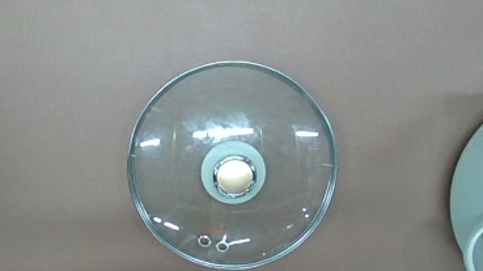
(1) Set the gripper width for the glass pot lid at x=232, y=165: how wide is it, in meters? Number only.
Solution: 0.238
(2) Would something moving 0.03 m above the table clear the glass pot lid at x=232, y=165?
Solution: No
